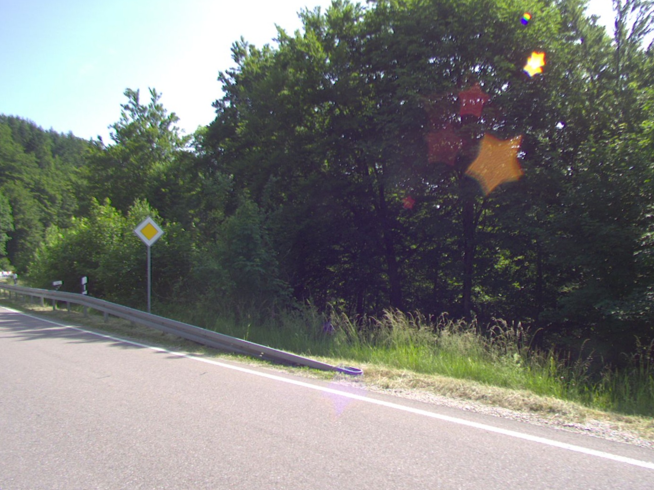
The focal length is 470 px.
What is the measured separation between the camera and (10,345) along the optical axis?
9.96m

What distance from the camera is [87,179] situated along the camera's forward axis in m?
62.5

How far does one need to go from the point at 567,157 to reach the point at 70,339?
622 inches

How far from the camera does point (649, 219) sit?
42.5ft

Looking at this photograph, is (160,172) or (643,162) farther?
(160,172)

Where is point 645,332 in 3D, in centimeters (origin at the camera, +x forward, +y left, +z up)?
(1226, -872, -233)

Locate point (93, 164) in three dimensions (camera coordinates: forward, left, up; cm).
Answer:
(5311, 2476, 831)

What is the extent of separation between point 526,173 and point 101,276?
60.2 feet

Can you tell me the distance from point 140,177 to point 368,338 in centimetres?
3907

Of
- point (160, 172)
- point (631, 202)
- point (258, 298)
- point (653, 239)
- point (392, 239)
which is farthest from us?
point (160, 172)

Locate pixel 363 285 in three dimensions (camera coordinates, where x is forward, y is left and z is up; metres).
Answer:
(24.63, -1.92, -2.05)

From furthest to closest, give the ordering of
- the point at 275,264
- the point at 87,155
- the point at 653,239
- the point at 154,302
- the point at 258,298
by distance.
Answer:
the point at 87,155
the point at 154,302
the point at 275,264
the point at 258,298
the point at 653,239

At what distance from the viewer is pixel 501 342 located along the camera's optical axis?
16308 millimetres

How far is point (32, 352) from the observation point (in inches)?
361

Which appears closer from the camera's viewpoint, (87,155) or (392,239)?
(392,239)

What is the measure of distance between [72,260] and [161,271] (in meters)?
7.66

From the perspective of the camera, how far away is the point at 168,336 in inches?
445

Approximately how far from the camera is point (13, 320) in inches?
616

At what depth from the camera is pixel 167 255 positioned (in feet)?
62.7

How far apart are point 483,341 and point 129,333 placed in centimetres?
1151

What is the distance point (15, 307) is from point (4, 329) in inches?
360

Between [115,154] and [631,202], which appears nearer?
[631,202]

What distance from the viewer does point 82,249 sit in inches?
952
